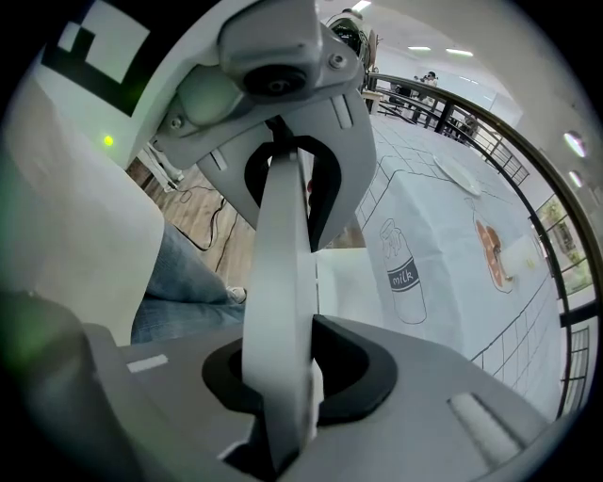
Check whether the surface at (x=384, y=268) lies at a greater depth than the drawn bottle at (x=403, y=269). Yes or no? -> yes
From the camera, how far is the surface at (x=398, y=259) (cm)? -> Somewhere near 22.6 cm.
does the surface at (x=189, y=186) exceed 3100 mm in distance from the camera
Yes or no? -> no
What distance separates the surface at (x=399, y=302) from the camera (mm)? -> Around 217 mm.
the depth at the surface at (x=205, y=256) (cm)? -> 98.0 cm, roughly.
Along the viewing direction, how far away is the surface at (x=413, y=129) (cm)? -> The depth is 34.4 cm.
